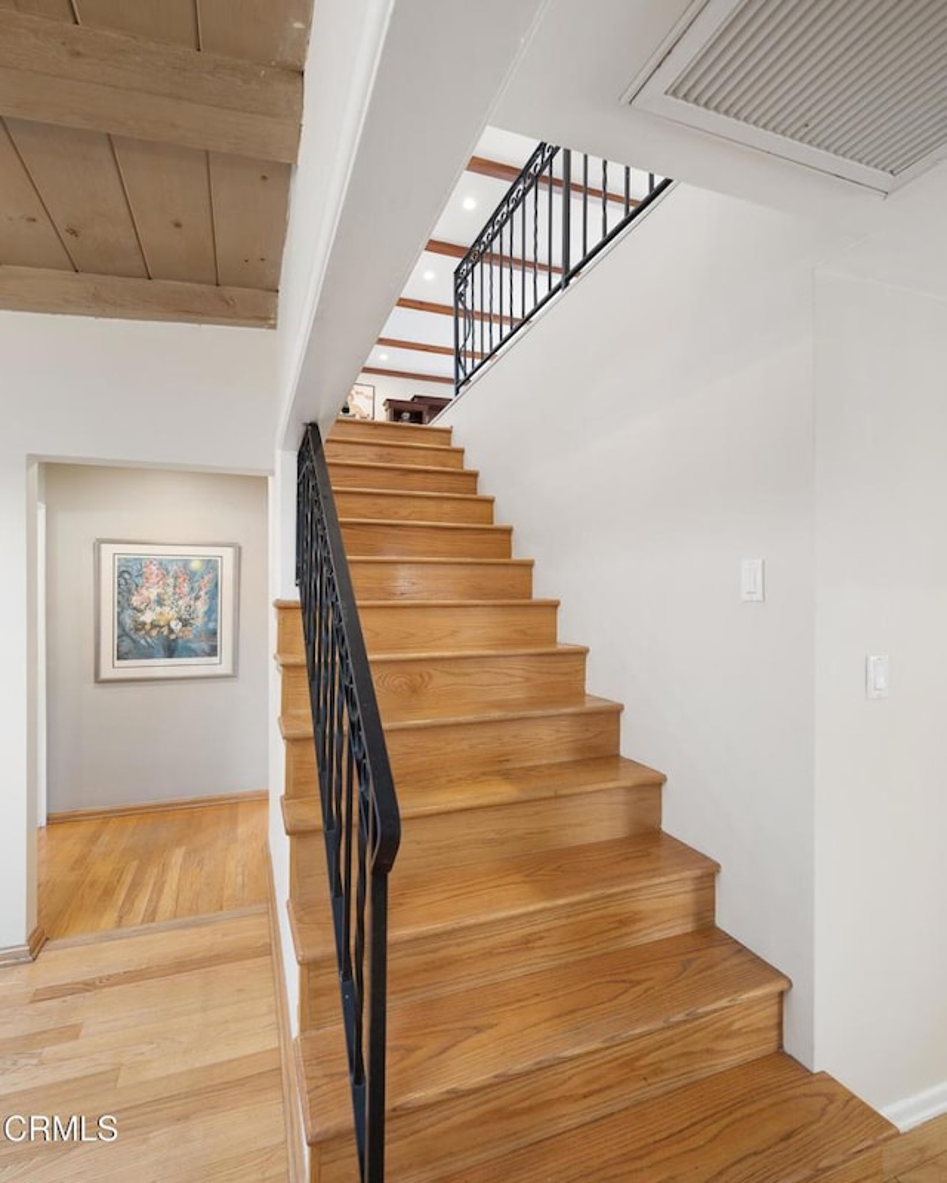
Tell me the distance between the camera and the stair riser at pixel 528,939. Answer in feet. Roughly is fine. Return JSON. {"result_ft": 6}
Figure out whether the surface at 745,836 or the surface at 444,62 is nearer the camera. Return JSON. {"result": "surface at 444,62"}
What's the z-distance of the wooden stair tread at pixel 542,1022 from the camera? Answer in feet. Roughly is fine. Return JSON. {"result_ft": 5}
